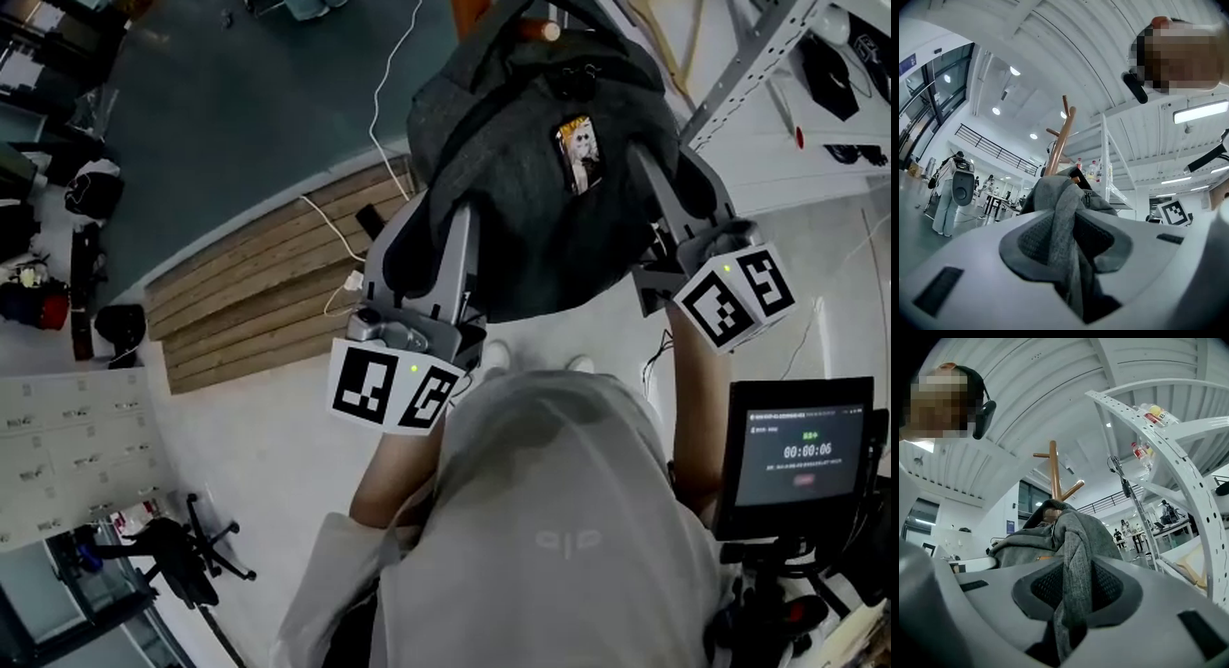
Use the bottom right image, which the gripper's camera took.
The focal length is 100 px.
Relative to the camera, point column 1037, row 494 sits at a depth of 5.51 m.
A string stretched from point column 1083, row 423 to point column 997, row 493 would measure 2.42 m.
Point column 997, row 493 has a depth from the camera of 2.26 m.
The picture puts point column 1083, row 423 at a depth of 1.37 m.
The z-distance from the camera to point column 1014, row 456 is 1.69 m.
